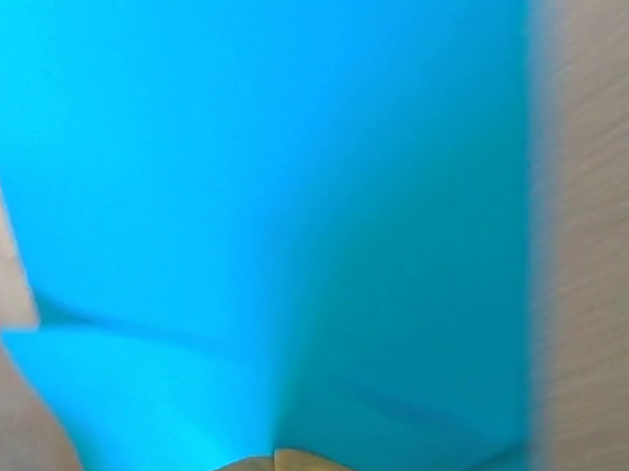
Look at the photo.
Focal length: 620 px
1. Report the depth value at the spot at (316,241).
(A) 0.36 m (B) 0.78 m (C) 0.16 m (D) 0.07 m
D
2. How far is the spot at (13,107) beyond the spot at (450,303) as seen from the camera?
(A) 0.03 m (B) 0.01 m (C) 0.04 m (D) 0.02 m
C
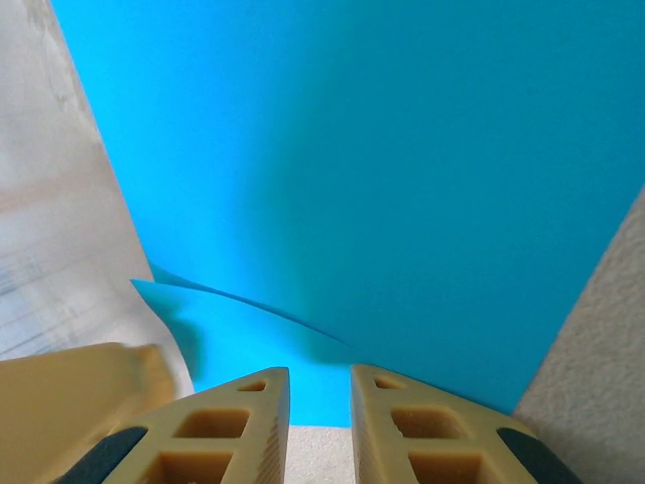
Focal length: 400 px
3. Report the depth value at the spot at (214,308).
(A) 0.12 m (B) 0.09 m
A
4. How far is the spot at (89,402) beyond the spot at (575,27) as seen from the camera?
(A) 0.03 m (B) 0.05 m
B
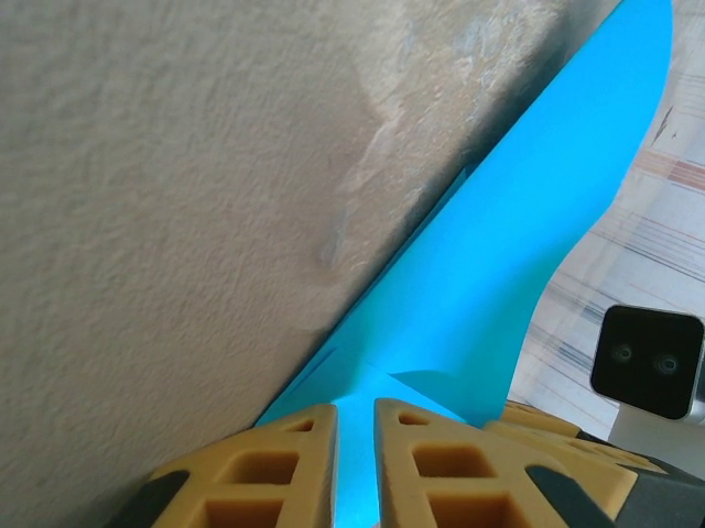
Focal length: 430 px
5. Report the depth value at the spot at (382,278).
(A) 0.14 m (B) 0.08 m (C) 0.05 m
B
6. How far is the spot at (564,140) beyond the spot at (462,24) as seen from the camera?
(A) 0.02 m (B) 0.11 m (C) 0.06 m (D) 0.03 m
D
